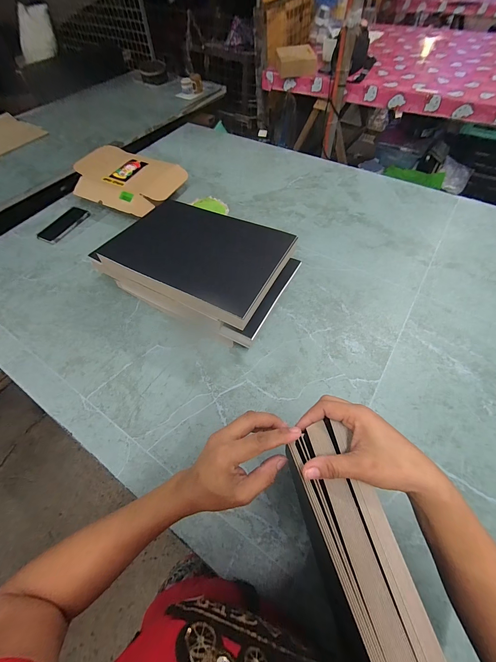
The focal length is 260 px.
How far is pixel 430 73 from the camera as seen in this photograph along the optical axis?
1.613 metres

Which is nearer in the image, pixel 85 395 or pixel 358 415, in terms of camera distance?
pixel 358 415

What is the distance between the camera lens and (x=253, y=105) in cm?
224.4

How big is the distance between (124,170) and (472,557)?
4.093 feet

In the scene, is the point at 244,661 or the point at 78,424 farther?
the point at 78,424

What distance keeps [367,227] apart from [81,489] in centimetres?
173.7

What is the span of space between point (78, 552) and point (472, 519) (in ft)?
1.218

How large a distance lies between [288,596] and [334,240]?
817 millimetres

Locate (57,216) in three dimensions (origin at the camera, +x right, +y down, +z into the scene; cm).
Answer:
(-71.3, -42.9, 96.9)

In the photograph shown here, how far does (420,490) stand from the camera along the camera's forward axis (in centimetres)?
22.1

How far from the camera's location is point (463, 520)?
22.1 centimetres

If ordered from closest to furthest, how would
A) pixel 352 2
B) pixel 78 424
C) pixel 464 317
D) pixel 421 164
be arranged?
pixel 78 424 → pixel 464 317 → pixel 352 2 → pixel 421 164

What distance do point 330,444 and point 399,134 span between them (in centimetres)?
265.5

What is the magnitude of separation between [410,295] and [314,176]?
60.8 cm

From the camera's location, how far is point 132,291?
0.696 meters

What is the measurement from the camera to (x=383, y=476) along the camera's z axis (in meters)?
0.223

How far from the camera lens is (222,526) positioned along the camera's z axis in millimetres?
446

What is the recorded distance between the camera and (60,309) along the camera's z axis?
2.383 feet

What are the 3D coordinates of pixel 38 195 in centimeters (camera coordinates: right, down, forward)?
(-113.2, -72.9, 140.0)

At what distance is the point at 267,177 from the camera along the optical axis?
1.016m

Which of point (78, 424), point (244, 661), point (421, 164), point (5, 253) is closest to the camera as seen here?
point (244, 661)

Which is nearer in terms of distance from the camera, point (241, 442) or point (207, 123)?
point (241, 442)

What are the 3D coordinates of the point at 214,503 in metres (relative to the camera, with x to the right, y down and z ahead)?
(-0.033, 0.170, 0.255)
